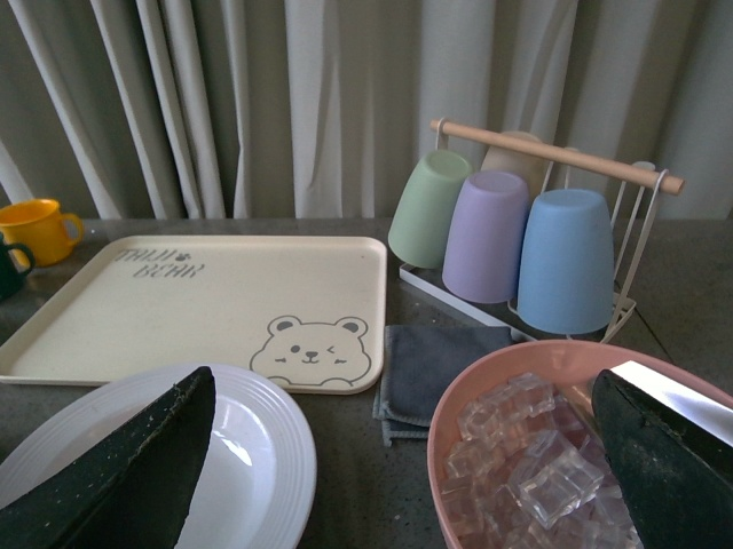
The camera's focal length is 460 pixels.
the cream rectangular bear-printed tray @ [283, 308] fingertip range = 416 mm
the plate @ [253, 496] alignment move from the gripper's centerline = Left: 86 mm, down: 217 mm
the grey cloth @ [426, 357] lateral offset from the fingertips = Right: 46 mm
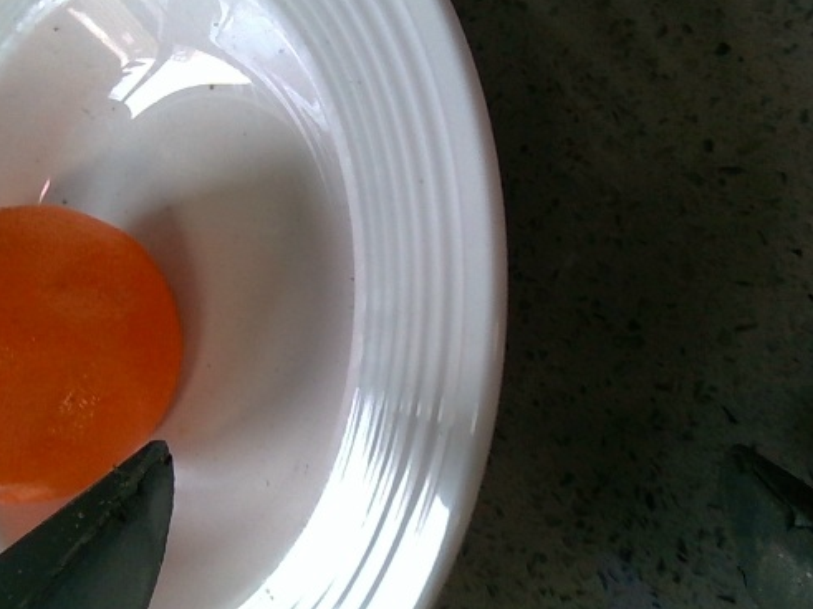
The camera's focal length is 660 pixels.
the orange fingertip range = 94 mm
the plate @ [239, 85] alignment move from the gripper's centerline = Left: 45 mm, up: 38 mm
